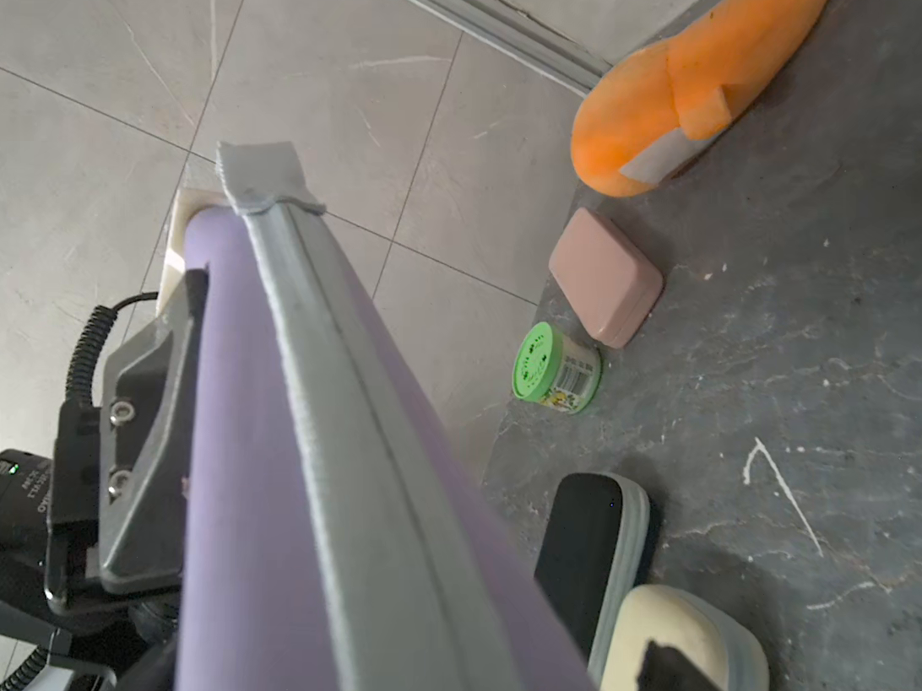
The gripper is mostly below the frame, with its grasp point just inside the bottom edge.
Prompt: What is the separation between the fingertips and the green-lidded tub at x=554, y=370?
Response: 39.8 cm

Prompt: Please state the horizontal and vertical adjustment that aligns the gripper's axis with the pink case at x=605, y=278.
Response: 15.1 cm to the right; 7.8 cm down

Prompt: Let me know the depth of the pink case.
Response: 48.0 cm

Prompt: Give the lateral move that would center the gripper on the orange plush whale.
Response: 18.5 cm to the right

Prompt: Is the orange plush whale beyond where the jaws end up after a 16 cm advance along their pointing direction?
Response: yes

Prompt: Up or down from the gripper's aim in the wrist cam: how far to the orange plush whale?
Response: 6.4 cm up

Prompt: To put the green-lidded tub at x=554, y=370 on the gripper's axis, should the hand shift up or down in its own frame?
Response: down

